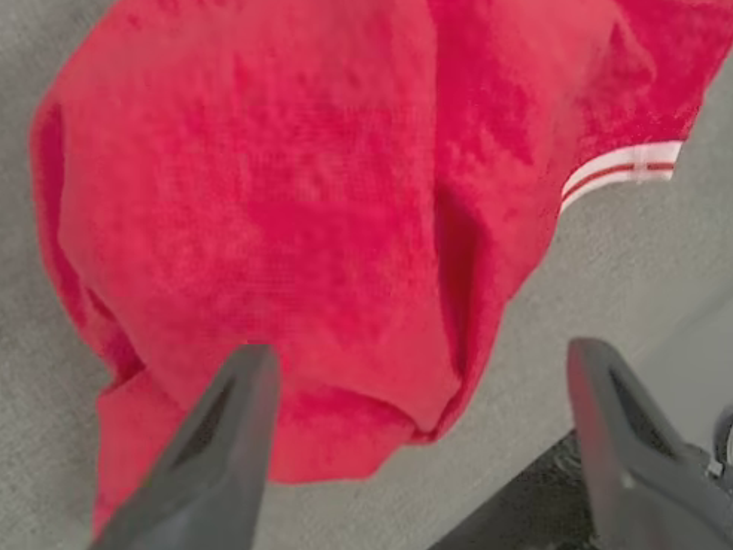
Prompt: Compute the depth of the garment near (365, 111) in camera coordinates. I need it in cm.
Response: I'd estimate 16 centimetres.

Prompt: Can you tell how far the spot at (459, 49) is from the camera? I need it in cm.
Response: Roughly 17 centimetres from the viewpoint.

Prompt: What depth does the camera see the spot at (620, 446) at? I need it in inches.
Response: It's 3 inches away.

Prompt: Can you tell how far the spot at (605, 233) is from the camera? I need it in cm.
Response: The depth is 33 centimetres.

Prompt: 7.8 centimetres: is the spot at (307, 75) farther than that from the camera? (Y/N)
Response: Y.

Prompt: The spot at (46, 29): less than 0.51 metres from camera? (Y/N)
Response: Y.

